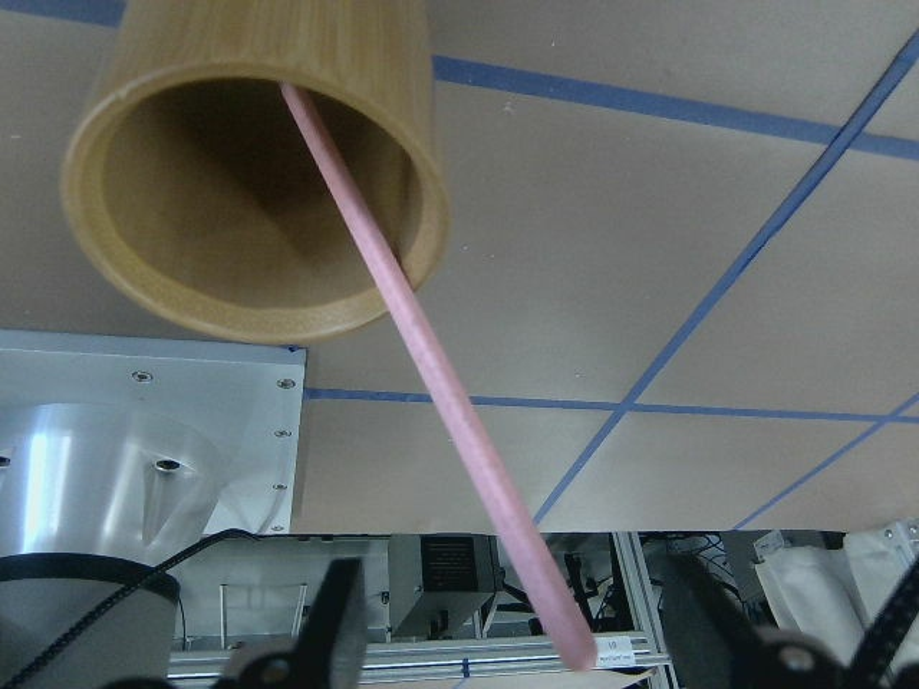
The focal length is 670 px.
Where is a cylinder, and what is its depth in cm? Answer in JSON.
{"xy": [198, 204], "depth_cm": 18.2}
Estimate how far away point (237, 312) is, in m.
0.175
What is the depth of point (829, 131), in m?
0.301
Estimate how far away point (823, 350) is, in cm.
45.0
